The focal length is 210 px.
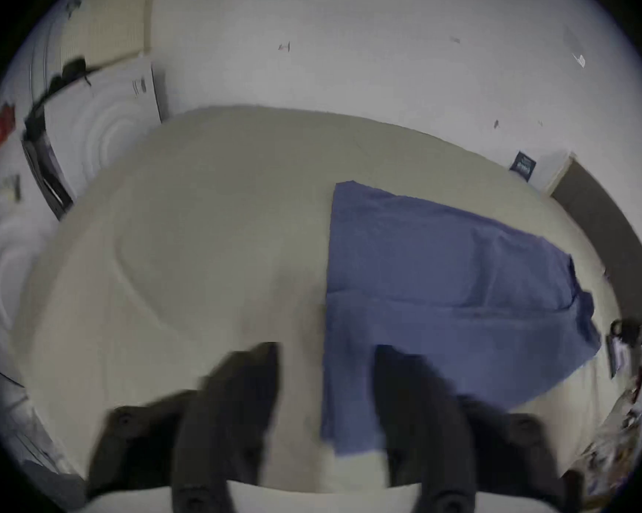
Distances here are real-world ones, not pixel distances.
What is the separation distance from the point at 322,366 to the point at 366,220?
207 mm

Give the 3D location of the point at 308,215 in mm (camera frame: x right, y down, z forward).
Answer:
(-18, -59, 302)

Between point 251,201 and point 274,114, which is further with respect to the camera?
point 274,114

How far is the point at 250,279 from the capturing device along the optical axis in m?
0.231

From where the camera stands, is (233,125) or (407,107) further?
(407,107)

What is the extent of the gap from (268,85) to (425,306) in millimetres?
972

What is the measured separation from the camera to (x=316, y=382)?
17.4cm

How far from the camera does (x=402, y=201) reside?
0.331 m

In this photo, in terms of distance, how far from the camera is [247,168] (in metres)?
0.373

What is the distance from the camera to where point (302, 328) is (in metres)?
0.203

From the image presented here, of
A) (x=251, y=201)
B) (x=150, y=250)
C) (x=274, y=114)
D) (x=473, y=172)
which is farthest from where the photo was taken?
(x=274, y=114)

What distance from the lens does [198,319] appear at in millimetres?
196

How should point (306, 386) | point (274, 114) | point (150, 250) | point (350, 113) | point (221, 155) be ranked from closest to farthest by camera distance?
point (306, 386) < point (150, 250) < point (221, 155) < point (274, 114) < point (350, 113)

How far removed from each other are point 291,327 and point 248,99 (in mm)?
978

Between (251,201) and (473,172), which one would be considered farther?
(473,172)

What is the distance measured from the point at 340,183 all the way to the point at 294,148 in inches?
7.04

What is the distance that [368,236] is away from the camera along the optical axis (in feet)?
0.920

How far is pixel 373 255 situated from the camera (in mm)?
263

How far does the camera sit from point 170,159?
395 mm

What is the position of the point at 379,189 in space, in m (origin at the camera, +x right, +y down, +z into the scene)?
(0.102, -0.117, 0.345)

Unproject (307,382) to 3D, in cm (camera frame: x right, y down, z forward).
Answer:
(-1.3, 11.8, 17.3)

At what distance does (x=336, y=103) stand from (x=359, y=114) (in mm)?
108

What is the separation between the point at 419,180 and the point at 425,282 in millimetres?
279
